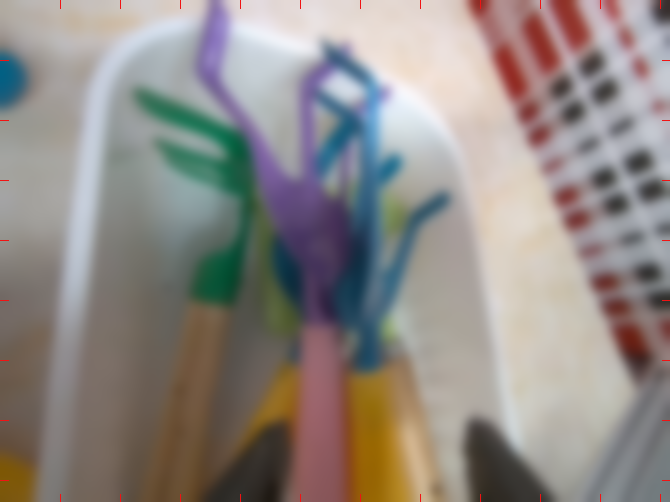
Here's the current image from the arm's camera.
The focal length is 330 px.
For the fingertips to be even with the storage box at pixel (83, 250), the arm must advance 1.8 cm.
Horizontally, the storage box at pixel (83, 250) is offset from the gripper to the left.
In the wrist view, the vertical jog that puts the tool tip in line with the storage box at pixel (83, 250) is 4.9 cm up.
